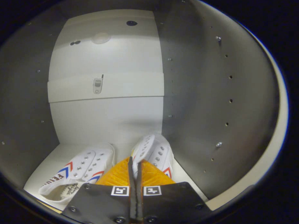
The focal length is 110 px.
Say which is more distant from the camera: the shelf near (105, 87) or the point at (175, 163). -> The shelf near (105, 87).
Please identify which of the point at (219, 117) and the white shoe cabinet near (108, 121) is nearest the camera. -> The point at (219, 117).
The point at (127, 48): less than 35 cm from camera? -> Yes.
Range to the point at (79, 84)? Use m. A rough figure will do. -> 0.23 m.
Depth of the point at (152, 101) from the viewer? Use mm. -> 289 mm.
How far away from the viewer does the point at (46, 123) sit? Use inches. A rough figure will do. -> 8 in.
